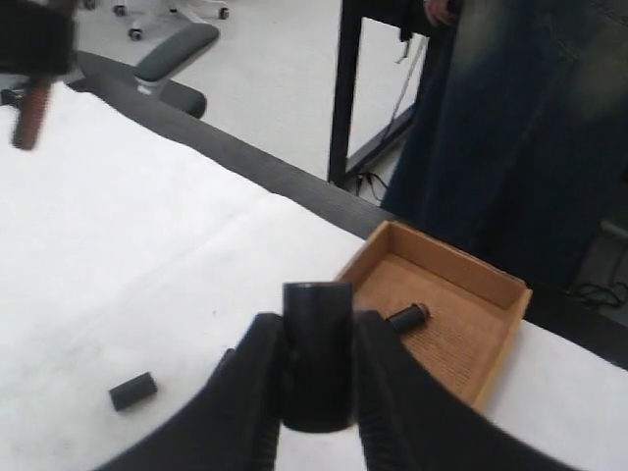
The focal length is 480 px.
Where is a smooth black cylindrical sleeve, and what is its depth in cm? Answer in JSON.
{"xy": [318, 354], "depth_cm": 10.7}
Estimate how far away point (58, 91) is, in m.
0.737
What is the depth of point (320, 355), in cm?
10.7
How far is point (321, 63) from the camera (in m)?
2.530
